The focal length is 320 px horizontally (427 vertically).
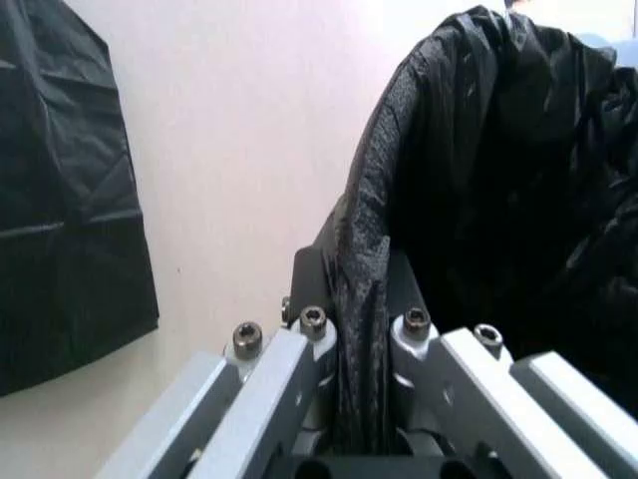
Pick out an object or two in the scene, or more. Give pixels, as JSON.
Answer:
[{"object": "garbage bag", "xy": [498, 180]}]

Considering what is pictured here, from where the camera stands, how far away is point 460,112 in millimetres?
126

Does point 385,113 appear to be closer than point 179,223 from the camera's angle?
Yes

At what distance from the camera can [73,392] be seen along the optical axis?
379mm

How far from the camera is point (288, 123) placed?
69.7cm

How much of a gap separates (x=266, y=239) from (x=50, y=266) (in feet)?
1.19

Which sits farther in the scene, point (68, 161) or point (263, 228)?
point (263, 228)

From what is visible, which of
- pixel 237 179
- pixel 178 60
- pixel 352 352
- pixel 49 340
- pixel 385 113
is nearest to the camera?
pixel 352 352

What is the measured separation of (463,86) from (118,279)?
0.40 metres

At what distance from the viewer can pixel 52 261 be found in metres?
0.33

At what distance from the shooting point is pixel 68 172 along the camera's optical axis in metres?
0.34

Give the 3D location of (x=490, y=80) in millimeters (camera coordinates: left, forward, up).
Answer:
(-71, 128, 49)

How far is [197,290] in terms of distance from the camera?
20.34 inches

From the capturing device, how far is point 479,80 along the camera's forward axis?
125mm

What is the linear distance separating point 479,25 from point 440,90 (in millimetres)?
34

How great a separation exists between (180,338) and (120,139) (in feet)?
0.76

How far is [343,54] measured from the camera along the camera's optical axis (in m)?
0.88

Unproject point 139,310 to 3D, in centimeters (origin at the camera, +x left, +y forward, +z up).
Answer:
(22.4, 40.2, -6.7)
